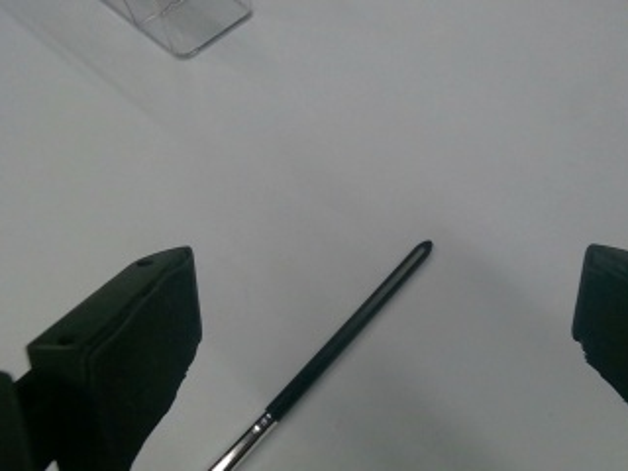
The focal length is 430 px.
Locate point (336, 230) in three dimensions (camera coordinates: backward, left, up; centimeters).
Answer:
(-20.7, -1.1, 0.2)

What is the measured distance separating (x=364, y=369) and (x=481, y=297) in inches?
2.50

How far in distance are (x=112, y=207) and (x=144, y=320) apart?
0.16m

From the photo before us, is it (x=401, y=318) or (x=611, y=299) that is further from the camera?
(x=401, y=318)

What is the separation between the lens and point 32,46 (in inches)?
10.43

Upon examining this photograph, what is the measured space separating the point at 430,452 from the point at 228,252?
123 mm

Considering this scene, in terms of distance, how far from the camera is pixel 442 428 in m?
0.17

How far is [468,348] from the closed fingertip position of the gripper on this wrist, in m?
0.10

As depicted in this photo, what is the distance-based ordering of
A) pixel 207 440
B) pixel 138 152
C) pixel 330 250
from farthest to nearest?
pixel 138 152, pixel 330 250, pixel 207 440

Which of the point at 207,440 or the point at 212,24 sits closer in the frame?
the point at 207,440

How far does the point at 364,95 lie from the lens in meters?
0.24

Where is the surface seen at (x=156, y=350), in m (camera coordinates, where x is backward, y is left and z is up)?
(-0.077, 0.028, -0.020)

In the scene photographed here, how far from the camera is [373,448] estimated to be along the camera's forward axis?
16.6 centimetres

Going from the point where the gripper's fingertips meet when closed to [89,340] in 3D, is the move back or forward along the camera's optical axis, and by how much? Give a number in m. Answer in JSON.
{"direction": "back", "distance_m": 0.048}

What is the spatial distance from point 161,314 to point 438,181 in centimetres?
17.1

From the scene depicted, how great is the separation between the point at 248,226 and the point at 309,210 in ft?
0.10

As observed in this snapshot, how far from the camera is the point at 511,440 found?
16.4 centimetres

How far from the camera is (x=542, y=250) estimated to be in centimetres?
19.8

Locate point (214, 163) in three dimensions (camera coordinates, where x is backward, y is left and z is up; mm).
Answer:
(-226, 51, 37)

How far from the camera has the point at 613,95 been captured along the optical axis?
236 mm

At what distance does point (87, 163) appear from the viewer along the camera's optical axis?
0.23m

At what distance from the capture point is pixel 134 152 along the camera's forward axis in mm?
231

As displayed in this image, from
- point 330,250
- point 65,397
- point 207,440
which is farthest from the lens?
point 330,250

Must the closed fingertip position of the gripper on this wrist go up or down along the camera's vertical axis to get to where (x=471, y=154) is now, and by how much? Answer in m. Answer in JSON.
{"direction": "up", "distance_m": 0.050}

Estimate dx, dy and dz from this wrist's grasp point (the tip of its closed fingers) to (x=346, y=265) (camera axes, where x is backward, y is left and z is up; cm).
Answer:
(-8.8, 0.3, -0.8)

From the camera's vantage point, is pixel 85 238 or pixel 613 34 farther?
pixel 613 34

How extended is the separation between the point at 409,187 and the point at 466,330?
0.251ft
